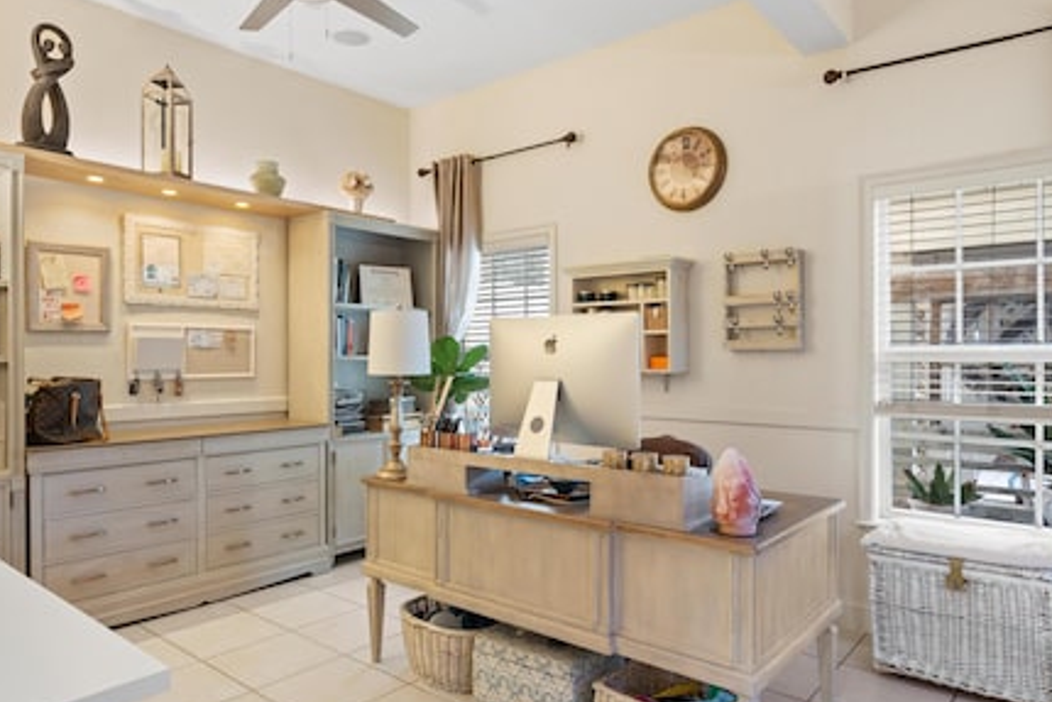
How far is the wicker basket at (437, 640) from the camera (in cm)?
281.8
